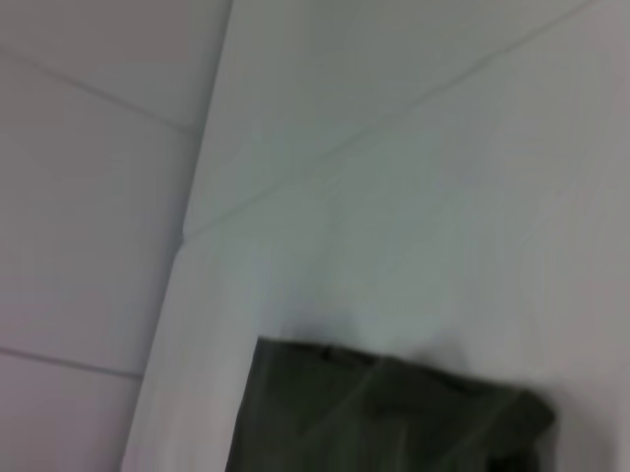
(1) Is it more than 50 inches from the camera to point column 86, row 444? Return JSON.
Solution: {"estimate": false}
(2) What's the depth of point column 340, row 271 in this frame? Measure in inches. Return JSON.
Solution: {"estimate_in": 18.7}
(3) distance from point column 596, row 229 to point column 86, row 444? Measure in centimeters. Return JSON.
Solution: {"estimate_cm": 70.2}
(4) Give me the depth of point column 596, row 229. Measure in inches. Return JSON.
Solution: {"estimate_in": 11.6}
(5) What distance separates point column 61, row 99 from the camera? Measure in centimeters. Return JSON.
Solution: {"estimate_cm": 85.6}
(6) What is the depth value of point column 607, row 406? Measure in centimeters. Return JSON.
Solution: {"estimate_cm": 25.8}
